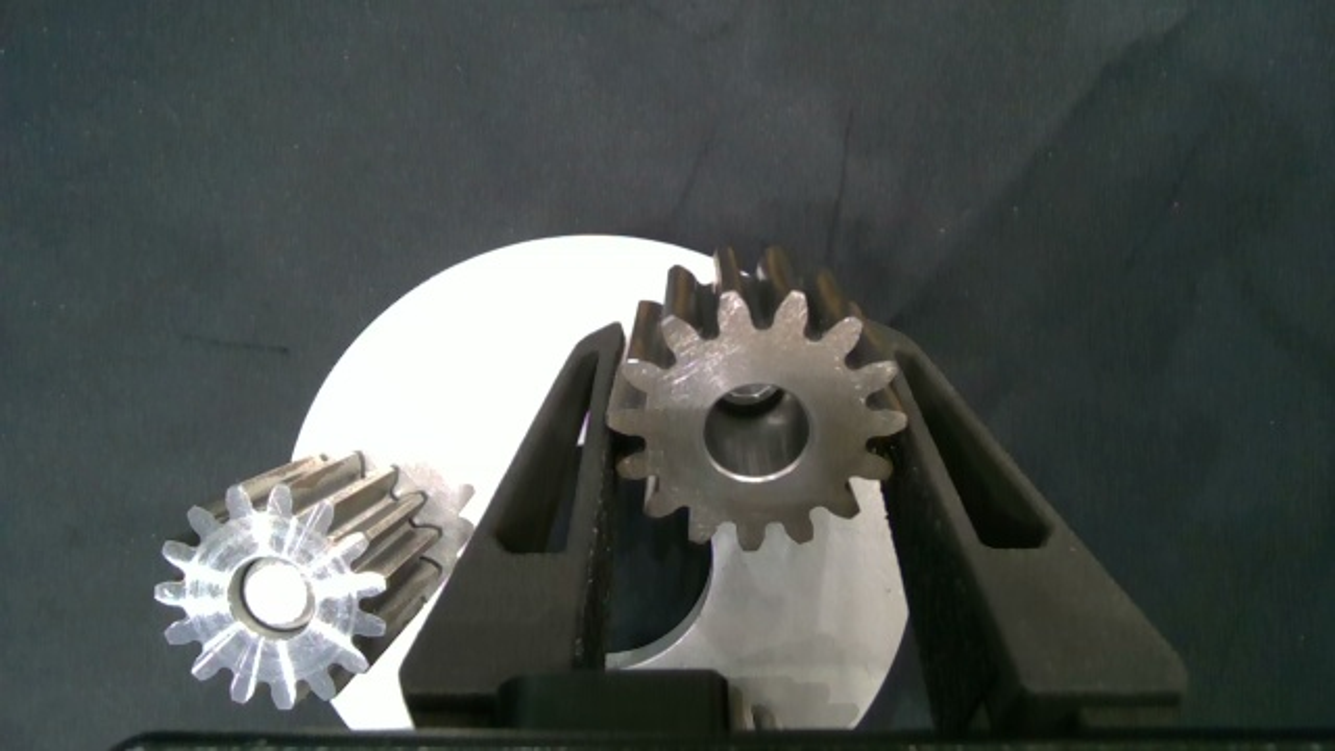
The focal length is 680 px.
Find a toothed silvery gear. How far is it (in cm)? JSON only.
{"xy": [313, 570], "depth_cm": 12.0}
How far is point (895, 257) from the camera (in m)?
0.145
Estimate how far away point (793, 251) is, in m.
0.145
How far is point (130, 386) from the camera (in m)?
0.151
